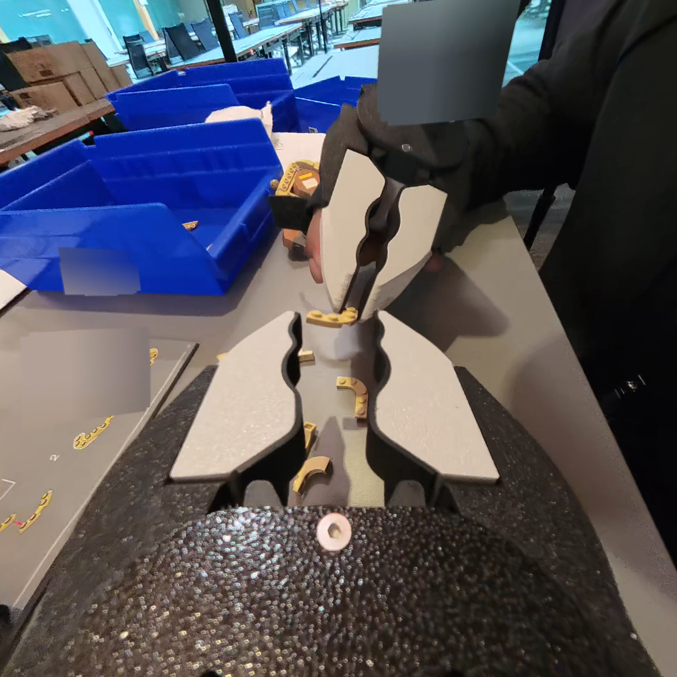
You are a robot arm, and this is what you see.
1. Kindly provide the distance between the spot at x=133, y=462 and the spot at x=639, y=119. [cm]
30.7 cm
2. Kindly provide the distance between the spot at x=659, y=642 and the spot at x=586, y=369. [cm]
14.5 cm
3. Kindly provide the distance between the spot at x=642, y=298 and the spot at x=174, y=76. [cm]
91.3 cm
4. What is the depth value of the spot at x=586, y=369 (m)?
0.206 m
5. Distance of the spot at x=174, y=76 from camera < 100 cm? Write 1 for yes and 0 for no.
1
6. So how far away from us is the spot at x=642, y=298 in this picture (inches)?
6.5 in
